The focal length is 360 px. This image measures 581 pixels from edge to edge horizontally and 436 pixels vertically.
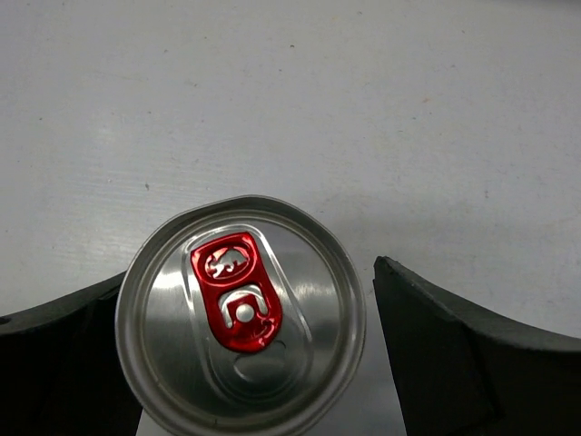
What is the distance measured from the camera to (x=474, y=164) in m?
0.248

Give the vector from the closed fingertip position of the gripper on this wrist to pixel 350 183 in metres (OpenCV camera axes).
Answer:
(0.046, -0.042, 0.083)

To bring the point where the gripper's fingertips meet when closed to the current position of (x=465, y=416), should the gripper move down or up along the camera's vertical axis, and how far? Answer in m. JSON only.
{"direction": "down", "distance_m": 0.023}

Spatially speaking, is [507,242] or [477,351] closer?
[477,351]

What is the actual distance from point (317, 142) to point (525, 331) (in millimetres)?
182

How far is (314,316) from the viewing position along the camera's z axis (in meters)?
0.077

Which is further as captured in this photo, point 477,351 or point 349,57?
point 349,57

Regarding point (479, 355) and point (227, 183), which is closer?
point (479, 355)

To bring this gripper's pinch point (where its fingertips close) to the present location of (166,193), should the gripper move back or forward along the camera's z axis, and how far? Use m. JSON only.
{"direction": "forward", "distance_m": 0.067}

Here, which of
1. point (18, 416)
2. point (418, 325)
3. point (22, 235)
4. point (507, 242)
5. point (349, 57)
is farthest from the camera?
point (349, 57)

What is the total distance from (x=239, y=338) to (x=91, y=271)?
0.163 meters

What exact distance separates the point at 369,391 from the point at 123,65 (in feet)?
0.842

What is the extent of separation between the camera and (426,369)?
9.3 cm

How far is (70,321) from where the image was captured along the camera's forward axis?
0.079 m

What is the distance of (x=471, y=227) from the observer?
0.768 ft

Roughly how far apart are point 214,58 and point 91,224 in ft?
0.451

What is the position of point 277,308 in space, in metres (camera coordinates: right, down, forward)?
(-0.002, 0.018, 0.073)

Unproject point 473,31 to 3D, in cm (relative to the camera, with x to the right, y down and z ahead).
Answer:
(14.8, -15.1, 28.2)

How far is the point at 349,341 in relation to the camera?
0.078 m

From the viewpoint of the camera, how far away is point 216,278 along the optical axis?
0.240ft

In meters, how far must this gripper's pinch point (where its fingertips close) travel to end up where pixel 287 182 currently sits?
0.089

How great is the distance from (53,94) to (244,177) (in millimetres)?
134

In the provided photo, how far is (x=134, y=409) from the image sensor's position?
111 mm

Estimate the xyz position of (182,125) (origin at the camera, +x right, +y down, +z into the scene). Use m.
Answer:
(-0.069, -0.061, 0.229)

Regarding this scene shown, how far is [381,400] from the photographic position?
0.199 m

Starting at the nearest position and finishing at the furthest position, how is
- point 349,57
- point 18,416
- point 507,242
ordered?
point 18,416, point 507,242, point 349,57

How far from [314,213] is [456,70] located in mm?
163
